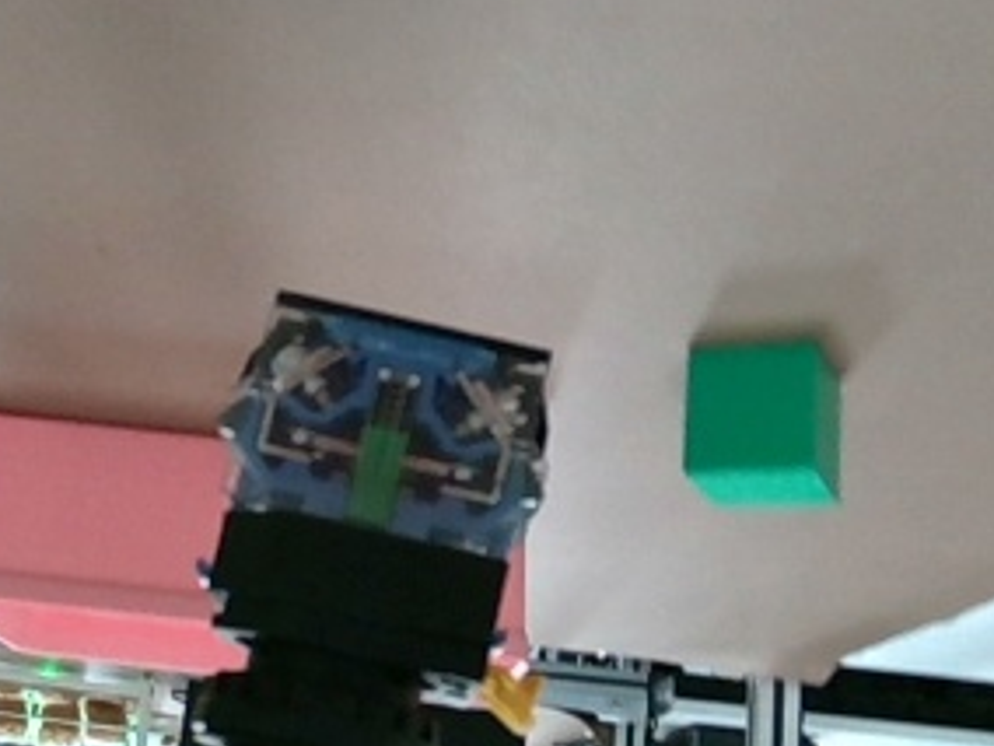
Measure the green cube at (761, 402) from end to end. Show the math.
Physical size ~ 6.1 cm
Edges: (761, 344), (761, 506)
Size in the image = 506 - 344 = 162 px
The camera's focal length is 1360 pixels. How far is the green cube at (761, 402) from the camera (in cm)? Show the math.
Depth = focal length * physical size / size in the image = 1360 * 6.1 / 162 = 51.2 cm
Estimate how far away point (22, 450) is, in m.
0.719
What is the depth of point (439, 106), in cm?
37.0
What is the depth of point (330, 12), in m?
0.331
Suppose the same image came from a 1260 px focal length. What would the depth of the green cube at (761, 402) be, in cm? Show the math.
Depth = focal length * physical size / size in the image = 1260 * 6.1 / 162 = 47.4 cm
